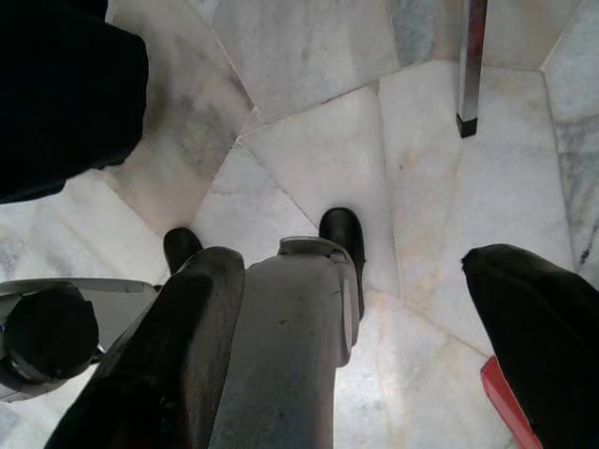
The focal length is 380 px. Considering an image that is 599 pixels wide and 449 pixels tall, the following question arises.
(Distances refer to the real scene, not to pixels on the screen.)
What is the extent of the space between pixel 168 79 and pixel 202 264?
2.028 feet

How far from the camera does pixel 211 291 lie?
2.89 inches

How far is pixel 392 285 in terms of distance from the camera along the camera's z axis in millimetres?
618

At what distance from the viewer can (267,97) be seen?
1.958 feet

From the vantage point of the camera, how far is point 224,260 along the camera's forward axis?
88 mm

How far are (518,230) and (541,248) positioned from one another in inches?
1.74

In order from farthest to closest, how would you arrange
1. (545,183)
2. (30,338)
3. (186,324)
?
(545,183) > (30,338) > (186,324)

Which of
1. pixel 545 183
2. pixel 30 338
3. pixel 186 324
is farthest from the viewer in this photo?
pixel 545 183

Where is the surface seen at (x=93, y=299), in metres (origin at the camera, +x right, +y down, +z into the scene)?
(-0.210, 0.081, 0.384)

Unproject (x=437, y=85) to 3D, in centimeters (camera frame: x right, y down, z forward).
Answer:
(20.4, -20.0, 55.2)

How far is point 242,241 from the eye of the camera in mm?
652

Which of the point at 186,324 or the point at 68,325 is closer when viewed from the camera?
the point at 186,324

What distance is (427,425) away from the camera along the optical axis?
0.659m

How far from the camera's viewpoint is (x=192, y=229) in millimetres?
660

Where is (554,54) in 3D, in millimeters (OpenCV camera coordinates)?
(357, -233, 523)

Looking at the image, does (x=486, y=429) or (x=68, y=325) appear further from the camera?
(x=486, y=429)

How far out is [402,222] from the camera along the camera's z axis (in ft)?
1.964

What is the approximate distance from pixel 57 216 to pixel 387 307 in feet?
2.050

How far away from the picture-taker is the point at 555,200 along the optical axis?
0.559 metres

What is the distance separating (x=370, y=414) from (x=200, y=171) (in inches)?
20.57

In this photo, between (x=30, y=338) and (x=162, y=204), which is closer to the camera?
(x=30, y=338)

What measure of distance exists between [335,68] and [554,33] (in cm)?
30.4

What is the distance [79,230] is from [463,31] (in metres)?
0.710
